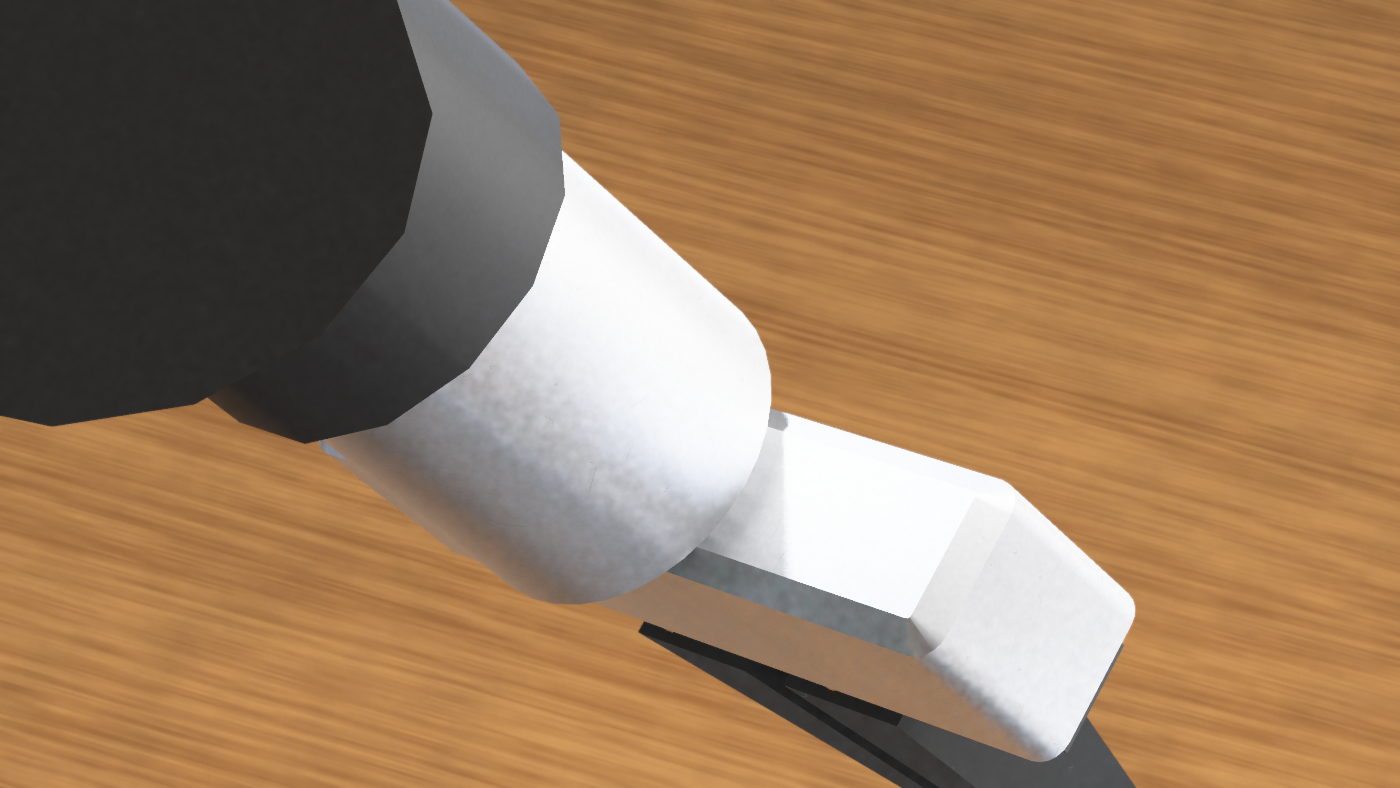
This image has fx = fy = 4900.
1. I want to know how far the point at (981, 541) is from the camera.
approximately 65.4 cm
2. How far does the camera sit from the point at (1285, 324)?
approximately 294.4 cm
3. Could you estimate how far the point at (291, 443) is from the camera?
approximately 283.6 cm
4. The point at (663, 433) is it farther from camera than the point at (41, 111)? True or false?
true
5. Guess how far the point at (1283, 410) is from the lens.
approximately 288.0 cm
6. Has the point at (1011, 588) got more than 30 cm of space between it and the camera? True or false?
true
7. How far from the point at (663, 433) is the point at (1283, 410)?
approximately 224.5 cm
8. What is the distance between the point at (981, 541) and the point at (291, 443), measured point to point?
approximately 219.9 cm
